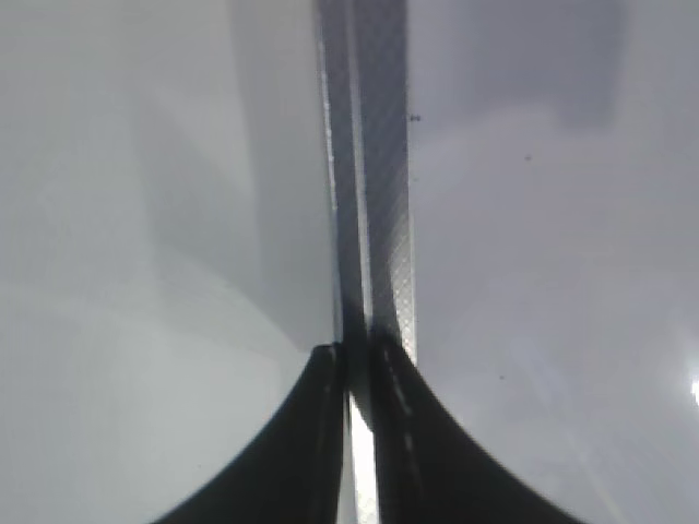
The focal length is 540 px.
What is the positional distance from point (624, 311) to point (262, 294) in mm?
100

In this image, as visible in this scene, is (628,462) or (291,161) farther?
(628,462)

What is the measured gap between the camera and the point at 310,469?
0.237 ft

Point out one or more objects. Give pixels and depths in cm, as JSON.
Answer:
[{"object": "frame rail", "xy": [371, 164], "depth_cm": 12.5}]

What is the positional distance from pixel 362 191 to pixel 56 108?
0.237ft

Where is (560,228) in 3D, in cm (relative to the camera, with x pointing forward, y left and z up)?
(14.1, -5.5, 0.4)

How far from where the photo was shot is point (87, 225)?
13.4cm

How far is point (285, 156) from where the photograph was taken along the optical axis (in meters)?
0.13

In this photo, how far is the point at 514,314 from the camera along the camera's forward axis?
0.483 ft

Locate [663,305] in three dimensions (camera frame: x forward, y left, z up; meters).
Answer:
(0.151, -0.087, -0.017)

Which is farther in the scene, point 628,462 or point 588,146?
point 628,462

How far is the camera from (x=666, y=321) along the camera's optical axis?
0.15 m

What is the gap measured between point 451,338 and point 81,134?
0.349 ft

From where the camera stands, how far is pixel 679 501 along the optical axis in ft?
0.60

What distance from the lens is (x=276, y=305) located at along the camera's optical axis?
0.480 feet

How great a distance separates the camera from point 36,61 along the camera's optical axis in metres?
0.12

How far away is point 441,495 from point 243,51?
0.10m

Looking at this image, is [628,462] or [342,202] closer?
[342,202]
